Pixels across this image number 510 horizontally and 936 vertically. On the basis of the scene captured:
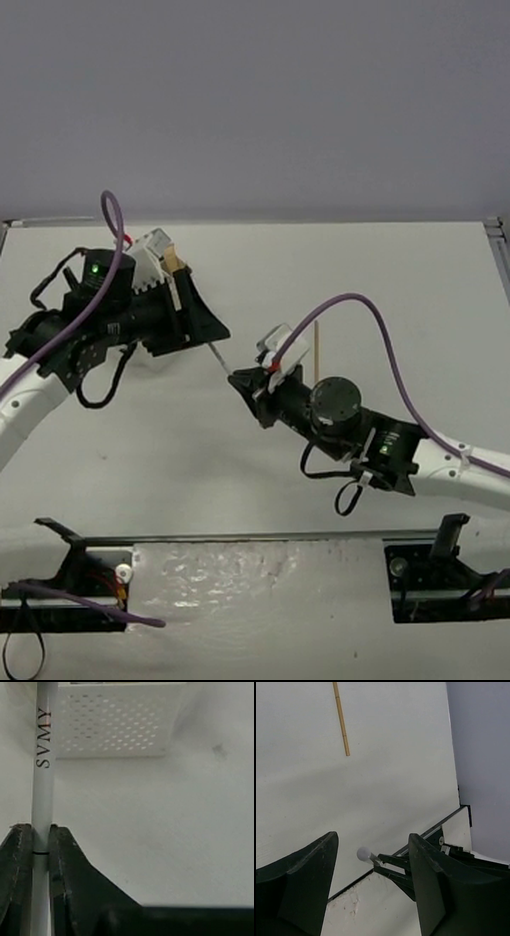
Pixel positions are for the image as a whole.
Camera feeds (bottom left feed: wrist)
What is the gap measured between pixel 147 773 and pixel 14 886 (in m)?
0.365

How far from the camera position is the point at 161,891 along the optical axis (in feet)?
1.284

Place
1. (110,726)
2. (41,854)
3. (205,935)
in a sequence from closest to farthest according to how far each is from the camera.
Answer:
(205,935) < (41,854) < (110,726)

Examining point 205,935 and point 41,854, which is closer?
point 205,935

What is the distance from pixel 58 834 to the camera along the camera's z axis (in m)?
0.132

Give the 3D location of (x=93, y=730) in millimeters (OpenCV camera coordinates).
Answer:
(-31, -72, 415)

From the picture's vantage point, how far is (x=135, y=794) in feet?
1.434

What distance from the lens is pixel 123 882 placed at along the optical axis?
391mm

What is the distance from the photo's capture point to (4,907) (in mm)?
81

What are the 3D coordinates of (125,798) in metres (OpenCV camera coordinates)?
(-0.002, -0.010, 0.433)

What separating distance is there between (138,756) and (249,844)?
0.421 ft

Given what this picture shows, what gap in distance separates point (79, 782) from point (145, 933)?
15.85 inches

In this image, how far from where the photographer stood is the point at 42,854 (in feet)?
0.463

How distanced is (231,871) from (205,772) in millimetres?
103

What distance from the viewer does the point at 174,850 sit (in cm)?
41.2

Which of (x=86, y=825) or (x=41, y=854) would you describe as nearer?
(x=41, y=854)

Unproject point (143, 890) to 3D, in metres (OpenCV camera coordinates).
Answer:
(0.012, 0.066, 0.390)

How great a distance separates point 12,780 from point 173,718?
0.524ft

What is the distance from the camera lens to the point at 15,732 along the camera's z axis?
0.458 meters

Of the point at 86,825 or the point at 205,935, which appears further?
the point at 86,825

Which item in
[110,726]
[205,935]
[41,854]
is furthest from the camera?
[110,726]

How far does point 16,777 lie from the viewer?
430mm
